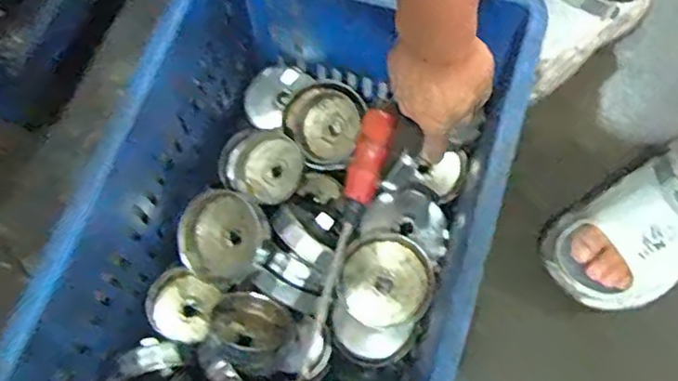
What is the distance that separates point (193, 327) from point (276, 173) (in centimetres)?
19.0

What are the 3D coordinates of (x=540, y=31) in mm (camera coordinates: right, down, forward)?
(174, -138, 555)

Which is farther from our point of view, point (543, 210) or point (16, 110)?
point (543, 210)

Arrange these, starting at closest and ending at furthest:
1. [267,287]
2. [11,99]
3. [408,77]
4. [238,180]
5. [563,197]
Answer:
1. [408,77]
2. [267,287]
3. [238,180]
4. [11,99]
5. [563,197]

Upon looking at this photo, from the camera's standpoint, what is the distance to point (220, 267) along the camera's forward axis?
0.694 m

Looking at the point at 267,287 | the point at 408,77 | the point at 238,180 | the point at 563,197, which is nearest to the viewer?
the point at 408,77

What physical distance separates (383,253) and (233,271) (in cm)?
16.6

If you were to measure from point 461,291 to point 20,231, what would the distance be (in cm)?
61.3

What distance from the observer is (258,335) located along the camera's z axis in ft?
2.110

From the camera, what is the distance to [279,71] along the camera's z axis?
790mm

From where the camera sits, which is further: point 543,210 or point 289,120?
point 543,210

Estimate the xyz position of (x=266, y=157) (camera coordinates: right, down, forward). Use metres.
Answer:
(-0.082, -0.037, 0.720)

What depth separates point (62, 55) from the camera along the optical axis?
84.7 centimetres

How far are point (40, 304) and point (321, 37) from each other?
419 millimetres

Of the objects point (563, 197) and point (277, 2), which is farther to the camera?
point (563, 197)

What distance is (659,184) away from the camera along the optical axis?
70.3 cm

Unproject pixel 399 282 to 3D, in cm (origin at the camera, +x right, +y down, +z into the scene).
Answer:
(6.3, 9.4, 66.0)

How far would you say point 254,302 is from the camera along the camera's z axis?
65.5cm

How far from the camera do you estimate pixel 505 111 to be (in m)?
0.531

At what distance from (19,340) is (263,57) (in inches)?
17.00

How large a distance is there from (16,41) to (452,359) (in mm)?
658

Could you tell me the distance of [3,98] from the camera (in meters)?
0.840

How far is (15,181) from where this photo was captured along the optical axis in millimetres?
834
